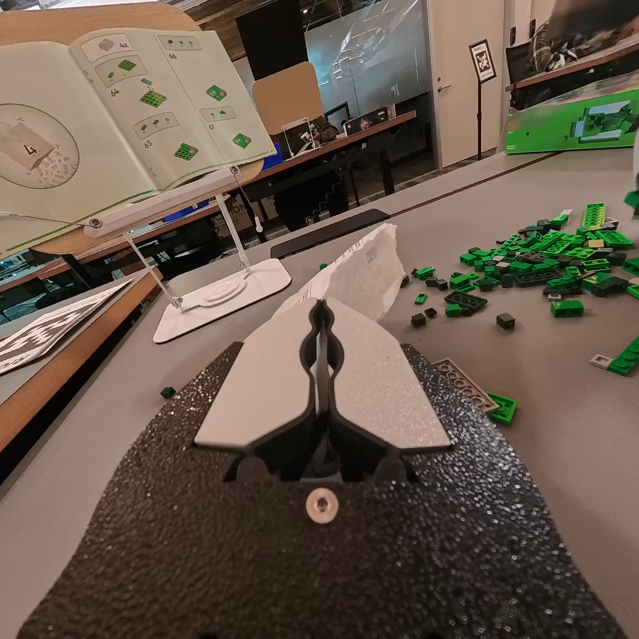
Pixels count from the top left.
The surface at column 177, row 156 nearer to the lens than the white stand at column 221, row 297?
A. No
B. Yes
B.
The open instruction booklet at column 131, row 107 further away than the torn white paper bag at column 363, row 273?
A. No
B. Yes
B.
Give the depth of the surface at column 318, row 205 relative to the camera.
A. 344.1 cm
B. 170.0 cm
B.
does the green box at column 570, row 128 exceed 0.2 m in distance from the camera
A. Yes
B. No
A.
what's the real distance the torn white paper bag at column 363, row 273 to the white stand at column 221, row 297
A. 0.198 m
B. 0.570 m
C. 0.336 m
C.
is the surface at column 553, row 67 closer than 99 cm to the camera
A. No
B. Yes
A.
